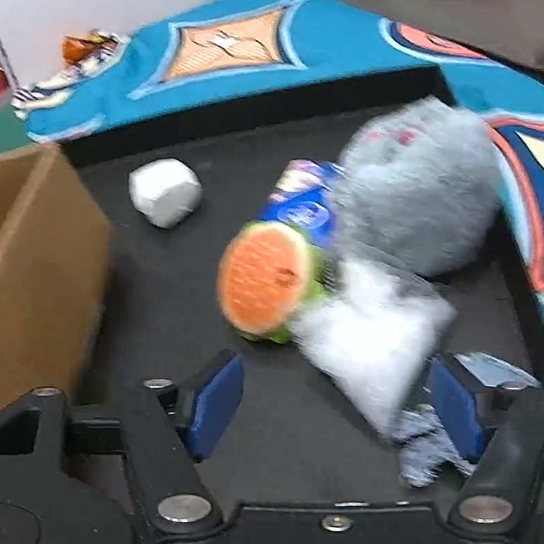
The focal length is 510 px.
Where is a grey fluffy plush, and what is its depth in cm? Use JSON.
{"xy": [415, 195], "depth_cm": 23.7}
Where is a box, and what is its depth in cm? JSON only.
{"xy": [3, 241], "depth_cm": 20.4}
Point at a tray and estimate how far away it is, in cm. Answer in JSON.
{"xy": [296, 443], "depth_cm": 21.7}
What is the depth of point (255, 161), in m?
0.366
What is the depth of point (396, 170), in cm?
24.2
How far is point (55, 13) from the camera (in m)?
1.239
